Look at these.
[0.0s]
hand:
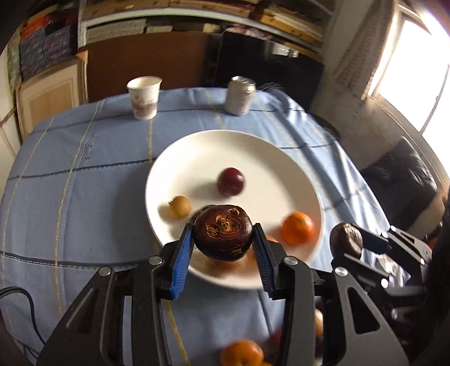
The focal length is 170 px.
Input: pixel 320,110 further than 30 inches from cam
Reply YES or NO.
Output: YES
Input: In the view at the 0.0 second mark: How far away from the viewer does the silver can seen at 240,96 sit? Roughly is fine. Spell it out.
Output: Fifteen inches
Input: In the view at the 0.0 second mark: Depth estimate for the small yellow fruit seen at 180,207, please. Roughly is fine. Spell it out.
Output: Eight inches
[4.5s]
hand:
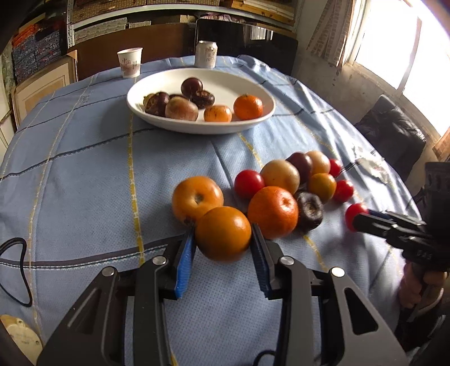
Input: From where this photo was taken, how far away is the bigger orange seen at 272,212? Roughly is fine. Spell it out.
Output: Five inches
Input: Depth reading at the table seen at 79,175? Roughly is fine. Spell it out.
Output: Six inches
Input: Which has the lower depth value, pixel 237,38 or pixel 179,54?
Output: Pixel 179,54
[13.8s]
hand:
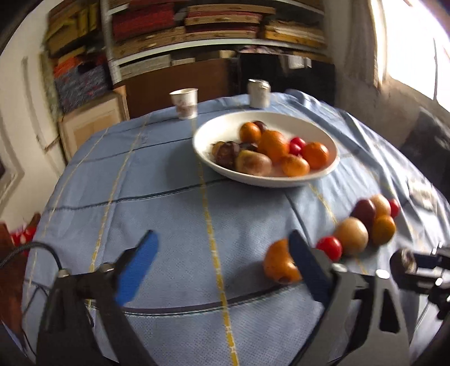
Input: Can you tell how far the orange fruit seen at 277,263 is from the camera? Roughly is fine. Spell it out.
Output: Five inches
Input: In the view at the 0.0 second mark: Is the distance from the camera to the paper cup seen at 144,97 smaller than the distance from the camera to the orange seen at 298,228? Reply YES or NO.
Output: NO
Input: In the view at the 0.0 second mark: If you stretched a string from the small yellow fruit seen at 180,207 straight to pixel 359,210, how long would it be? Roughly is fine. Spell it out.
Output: Fifteen inches
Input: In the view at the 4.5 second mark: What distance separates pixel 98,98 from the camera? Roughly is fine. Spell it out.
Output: Eleven inches
